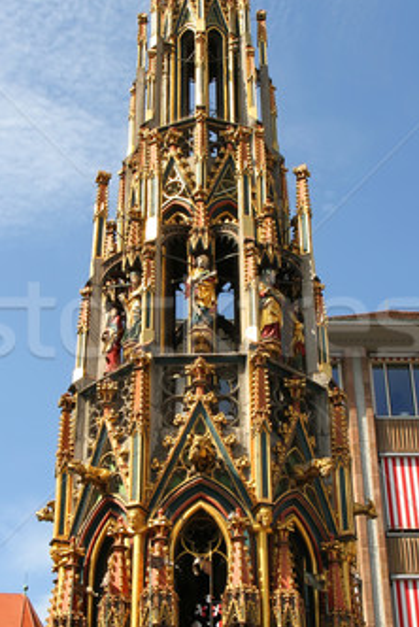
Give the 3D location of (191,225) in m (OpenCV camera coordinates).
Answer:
(-0.30, -1.45, 17.45)

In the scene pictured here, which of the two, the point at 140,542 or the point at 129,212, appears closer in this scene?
the point at 140,542

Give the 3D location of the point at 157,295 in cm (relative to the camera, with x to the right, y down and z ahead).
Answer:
(-83, -29, 1678)

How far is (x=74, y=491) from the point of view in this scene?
15606 mm

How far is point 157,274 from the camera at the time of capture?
55.6ft

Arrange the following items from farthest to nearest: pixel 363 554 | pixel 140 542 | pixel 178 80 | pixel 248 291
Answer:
1. pixel 363 554
2. pixel 178 80
3. pixel 248 291
4. pixel 140 542

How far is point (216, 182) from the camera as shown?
58.7ft

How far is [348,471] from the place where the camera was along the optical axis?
16.1m

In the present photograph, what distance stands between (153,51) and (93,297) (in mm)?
5118

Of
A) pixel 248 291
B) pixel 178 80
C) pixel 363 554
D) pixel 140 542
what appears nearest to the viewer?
pixel 140 542

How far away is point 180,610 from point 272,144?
849cm

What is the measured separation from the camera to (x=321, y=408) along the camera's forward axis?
16.4 metres

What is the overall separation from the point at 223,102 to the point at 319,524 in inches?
321

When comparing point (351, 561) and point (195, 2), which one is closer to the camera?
point (351, 561)

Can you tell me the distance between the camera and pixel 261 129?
60.5ft

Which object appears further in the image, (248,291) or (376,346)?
(376,346)

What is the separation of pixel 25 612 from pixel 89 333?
29.1m

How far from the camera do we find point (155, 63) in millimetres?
19794

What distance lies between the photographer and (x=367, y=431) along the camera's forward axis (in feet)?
92.9

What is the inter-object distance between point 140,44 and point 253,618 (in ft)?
40.3

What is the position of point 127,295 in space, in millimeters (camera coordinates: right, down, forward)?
(-1366, -299, 17558)

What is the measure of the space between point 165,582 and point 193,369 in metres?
3.29

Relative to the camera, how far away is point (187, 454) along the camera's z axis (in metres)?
14.7
